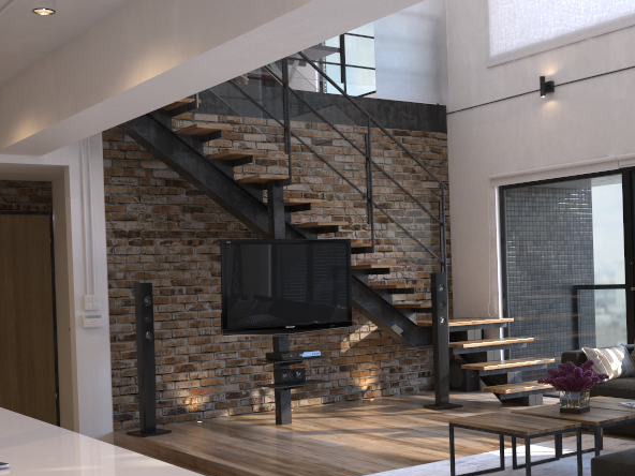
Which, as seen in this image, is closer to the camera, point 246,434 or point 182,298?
point 246,434

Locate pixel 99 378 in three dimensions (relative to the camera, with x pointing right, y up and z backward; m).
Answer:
(-1.76, -1.15, -7.82)

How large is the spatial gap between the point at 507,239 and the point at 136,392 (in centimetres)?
381

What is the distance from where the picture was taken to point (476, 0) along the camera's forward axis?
375 inches

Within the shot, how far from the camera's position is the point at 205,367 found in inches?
327

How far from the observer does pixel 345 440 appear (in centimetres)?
690

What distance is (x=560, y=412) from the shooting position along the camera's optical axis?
540cm

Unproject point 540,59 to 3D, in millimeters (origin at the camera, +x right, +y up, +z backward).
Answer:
(2066, 1658, -8790)

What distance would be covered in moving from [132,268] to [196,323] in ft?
2.42

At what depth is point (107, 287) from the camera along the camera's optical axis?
25.9 ft

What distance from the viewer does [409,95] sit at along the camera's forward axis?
31.5 ft

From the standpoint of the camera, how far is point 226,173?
7.93 meters

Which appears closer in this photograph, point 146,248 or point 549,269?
point 146,248

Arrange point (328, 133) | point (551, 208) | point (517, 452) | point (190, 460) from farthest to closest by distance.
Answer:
point (551, 208)
point (328, 133)
point (190, 460)
point (517, 452)

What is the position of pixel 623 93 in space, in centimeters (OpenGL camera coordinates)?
(259, 123, -796)

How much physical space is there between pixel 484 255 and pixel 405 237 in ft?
4.66

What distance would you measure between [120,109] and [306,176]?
339cm

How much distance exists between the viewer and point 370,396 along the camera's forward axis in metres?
9.22

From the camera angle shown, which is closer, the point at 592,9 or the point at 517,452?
the point at 517,452

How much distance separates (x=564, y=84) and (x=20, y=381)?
19.0 ft

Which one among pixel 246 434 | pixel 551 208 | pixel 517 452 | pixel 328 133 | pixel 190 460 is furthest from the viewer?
pixel 551 208

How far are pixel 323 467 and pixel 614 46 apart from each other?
4504 mm

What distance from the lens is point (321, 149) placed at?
7924 mm
